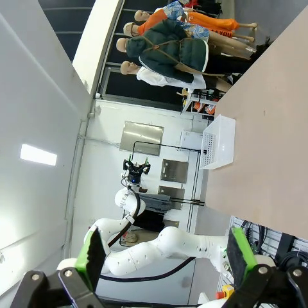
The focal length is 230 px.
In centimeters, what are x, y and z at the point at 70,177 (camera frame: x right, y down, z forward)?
(-141.2, 38.5, 374.1)

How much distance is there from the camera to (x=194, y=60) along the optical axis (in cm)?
202.7

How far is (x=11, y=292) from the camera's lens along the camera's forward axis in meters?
1.882

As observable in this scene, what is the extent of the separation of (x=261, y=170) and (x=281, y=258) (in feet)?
1.002

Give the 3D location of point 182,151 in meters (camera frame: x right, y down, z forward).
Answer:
(0.511, -0.054, 4.256)

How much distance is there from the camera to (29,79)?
209.0 centimetres

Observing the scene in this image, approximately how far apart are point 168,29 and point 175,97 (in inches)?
97.60

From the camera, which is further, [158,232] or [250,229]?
[158,232]

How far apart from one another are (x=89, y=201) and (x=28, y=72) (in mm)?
2585

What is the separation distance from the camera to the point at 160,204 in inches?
155.34

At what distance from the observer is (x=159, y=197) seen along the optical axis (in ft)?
12.984

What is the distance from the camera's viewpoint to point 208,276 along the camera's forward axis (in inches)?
115.48

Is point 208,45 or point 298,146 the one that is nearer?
point 298,146

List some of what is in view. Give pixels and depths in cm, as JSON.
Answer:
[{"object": "basket", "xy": [219, 143], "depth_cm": 93.5}]

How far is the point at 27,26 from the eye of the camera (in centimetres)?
176.1

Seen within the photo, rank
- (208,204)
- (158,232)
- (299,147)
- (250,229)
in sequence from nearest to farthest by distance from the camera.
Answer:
1. (299,147)
2. (250,229)
3. (208,204)
4. (158,232)

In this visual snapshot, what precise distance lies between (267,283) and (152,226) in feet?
13.258

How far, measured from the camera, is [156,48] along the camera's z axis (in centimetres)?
204.2
